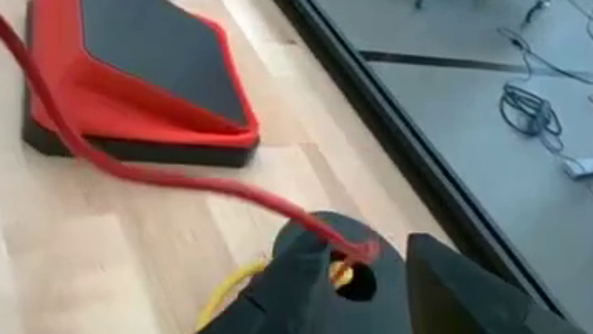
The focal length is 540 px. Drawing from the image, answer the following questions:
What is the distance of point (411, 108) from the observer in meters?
2.02

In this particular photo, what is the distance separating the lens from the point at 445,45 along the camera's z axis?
8.538 ft

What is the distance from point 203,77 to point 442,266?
0.22 meters

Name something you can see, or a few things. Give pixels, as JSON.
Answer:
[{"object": "red cord", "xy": [92, 155]}]

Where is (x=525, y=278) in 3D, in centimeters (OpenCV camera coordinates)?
(12.6, 6.1, 29.1)

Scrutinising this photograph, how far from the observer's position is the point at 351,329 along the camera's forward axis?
0.20 meters

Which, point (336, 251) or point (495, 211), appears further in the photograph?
point (495, 211)

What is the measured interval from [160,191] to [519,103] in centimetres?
248.1

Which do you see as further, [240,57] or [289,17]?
[289,17]

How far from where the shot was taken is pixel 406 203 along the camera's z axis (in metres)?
0.33

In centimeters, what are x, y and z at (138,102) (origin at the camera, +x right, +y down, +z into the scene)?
(-7.2, -3.0, 24.9)

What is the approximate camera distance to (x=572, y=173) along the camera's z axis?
85.80 inches

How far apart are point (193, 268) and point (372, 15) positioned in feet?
7.88

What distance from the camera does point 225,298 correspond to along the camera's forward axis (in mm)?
227

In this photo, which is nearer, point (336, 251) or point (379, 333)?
point (379, 333)

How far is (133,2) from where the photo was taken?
28.3 centimetres

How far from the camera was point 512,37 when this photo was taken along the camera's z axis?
3.12m

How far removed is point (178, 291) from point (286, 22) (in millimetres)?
269
